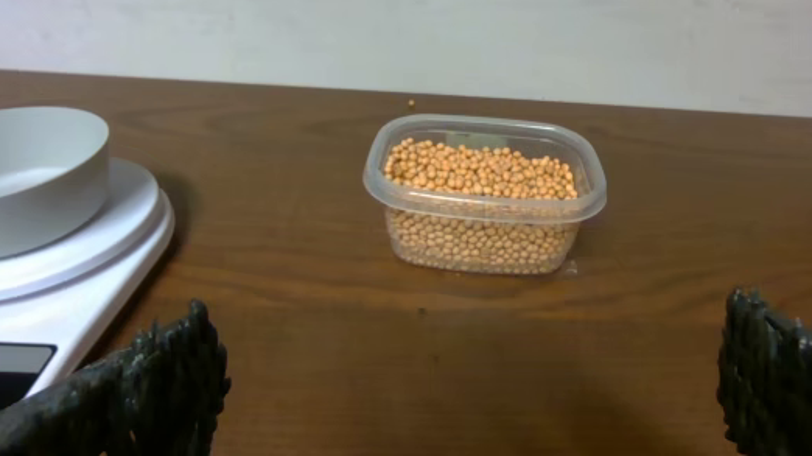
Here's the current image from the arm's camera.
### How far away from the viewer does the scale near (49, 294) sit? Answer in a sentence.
The scale near (49, 294) has a depth from the camera of 28.2 cm.

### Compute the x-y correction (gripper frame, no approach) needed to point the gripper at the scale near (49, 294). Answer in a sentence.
The gripper should go 23.3 cm to the left and 10.8 cm down.

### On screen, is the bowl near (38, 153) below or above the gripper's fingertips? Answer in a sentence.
In the shot, the bowl near (38, 153) is above the gripper's fingertips.

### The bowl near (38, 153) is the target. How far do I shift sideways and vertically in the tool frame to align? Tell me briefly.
Move 28.7 cm to the left and 5.6 cm down.

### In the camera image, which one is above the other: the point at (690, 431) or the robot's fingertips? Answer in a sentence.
The robot's fingertips appear above the point at (690, 431) in the camera image.

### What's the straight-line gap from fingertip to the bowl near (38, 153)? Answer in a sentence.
From the fingertips, the distance to the bowl near (38, 153) comes to 37.7 cm.

